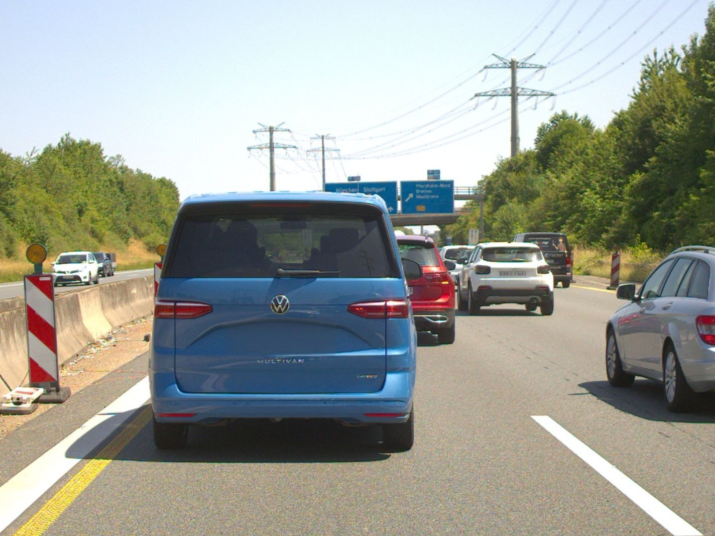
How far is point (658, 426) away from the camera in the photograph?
1407 centimetres

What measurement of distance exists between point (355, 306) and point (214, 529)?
2.86m

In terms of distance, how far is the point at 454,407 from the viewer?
15582 mm

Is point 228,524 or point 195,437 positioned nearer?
point 228,524

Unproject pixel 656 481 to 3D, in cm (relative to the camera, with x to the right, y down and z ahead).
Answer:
(191, 135, 1089)

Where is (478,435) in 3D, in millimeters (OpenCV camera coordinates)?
(948, 1311, 13434)

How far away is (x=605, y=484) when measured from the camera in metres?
10.8

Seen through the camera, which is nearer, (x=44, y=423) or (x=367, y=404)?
(x=367, y=404)

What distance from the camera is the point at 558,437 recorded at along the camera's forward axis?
44.1 feet

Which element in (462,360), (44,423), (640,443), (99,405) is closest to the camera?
(640,443)

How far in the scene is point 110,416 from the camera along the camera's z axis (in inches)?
581

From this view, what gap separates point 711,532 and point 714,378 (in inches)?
207

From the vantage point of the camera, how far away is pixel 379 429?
39.9 ft

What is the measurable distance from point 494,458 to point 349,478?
4.54 ft

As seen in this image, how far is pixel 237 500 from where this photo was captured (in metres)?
10.0

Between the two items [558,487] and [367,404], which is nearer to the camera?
[558,487]

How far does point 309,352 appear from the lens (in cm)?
1156

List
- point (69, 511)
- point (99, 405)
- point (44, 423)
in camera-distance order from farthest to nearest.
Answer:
point (99, 405) > point (44, 423) > point (69, 511)

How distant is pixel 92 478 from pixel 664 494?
360cm

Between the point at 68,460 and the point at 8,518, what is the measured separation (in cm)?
248

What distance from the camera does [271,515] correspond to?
9478mm

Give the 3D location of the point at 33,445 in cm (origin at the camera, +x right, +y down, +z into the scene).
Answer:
(-240, 131, 1261)

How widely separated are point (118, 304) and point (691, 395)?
16385 millimetres
